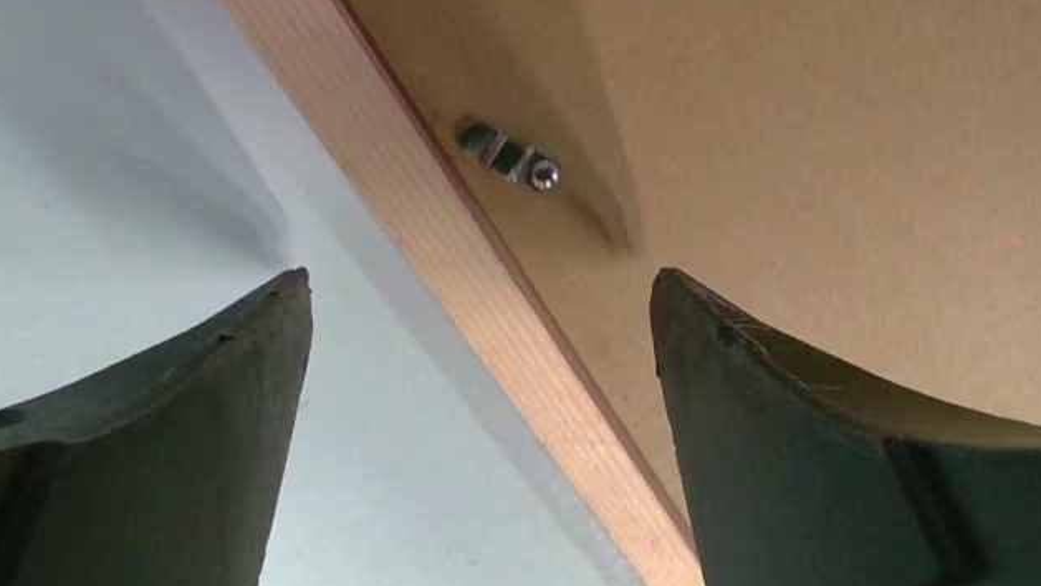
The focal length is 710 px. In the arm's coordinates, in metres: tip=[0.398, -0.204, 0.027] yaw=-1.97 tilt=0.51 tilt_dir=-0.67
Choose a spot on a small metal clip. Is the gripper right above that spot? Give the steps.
Small metal clip: pixel (508, 154)
Spot straight below the gripper: (479, 287)
Offset right in the picture ~ 0.008 m
Offset up in the picture ~ 0.026 m
Picture right, in the arm's axes = (cos(yaw), sin(yaw)) = (cos(-1.97), sin(-1.97)) = (-0.389, -0.921)
Picture up, in the arm's axes = (-sin(yaw), cos(yaw)) = (0.921, -0.389)
Move = offset right * picture right + offset up * picture up = 0.008 * (-0.389, -0.921) + 0.026 * (0.921, -0.389) = (0.021, -0.017) m
Goal = tip + move = (0.398, -0.204) + (0.021, -0.017) = (0.419, -0.221) m
Length of the move = sqrt(0.021**2 + (-0.017)**2) = 0.027 m
Lined up (within 0.02 m)? 0.027 >= 0.02, so no
